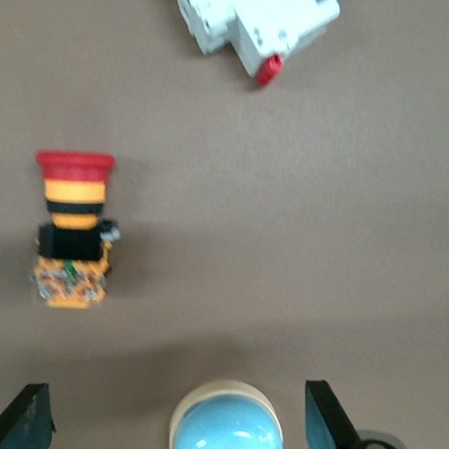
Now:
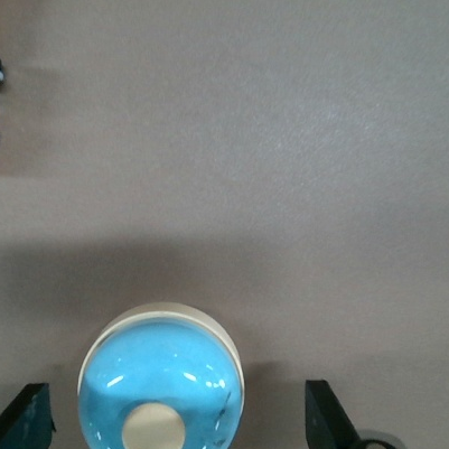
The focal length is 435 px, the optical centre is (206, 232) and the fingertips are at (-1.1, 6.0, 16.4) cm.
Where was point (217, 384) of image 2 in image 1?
[267, 439]
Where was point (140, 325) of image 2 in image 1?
[214, 402]
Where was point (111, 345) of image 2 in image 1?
[197, 417]
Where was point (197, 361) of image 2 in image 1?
[255, 426]
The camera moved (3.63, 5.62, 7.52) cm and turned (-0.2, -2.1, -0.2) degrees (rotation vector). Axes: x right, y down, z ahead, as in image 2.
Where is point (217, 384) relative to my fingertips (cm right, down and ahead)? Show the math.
Same point in image 1: (267, 439)
Lens distortion: small
Corrected for the turn = (267, 439) rotated by (0.2, 2.1, 0.2) degrees = (283, 439)
Parallax in x = 283 - 217 = 66 px
Pixels from centre = 283 - 206 = 77 px
Depth = (focal length * move right - pixels from centre * move ahead) / parallax = (435 * 3.63 - 77 * 7.52) / 66 = (1579.05 - 579.04) / 66 = 1000.01 / 66 = 15.2 cm
Right of the camera = (x - centre x) * depth / focal length = (217 - 206) * 15.2 / 435 = 0.4 cm
Down from the camera = (y - centre y) * depth / focal length = (384 - 232) * 15.2 / 435 = 5.3 cm
From the fingertips = (right, down, depth) - fingertips = (0.4, 5.3, 15.2) - (-1.1, 6.0, 16.4) = (1.5, -0.7, -1.2) cm
Between the fingers? yes
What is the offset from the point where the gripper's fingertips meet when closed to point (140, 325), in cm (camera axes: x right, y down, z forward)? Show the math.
Same point in image 1: (214, 402)
Lens distortion: small
Corrected for the turn = (214, 402) rotated by (0.2, 2.1, 0.2) degrees = (229, 401)
Parallax in x = 229 - 140 = 89 px
Pixels from centre = 229 - 206 = 23 px
Depth = (focal length * move right - pixels from centre * move ahead) / parallax = (435 * 3.63 - 23 * 7.52) / 89 = (1579.05 - 172.96) / 89 = 1406.09 / 89 = 15.8 cm
Right of the camera = (x - centre x) * depth / focal length = (140 - 206) * 15.8 / 435 = -2.4 cm
Down from the camera = (y - centre y) * depth / focal length = (325 - 232) * 15.8 / 435 = 3.4 cm
From the fingertips = (right, down, depth) - fingertips = (-2.4, 3.4, 15.8) - (-1.1, 6.0, 16.4) = (-1.3, -2.6, -0.6) cm
Between the fingers? no
